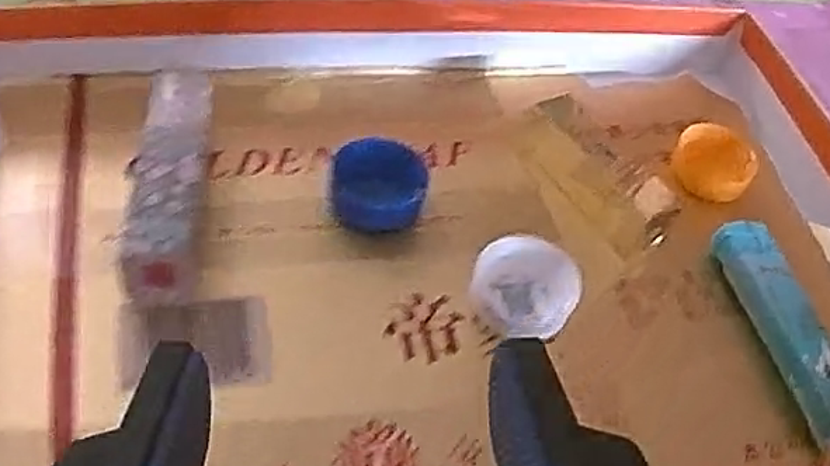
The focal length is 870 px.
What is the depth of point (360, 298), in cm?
24.0
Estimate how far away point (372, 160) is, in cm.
26.5
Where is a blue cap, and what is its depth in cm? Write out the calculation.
Pixel: (375, 183)
Edge pixels: (326, 188), (429, 188)
Span in the image = 429 - 326 = 103 px
Actual span ≈ 3.1 cm
Distance = focal length · actual span / span in the image = 870 · 3.1 / 103 = 26.2 cm
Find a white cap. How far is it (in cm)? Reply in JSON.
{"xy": [523, 284], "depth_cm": 23.6}
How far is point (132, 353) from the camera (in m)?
0.218
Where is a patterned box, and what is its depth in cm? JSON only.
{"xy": [165, 178], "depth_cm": 23.7}
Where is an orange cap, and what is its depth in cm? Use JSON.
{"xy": [712, 157], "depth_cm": 28.9}
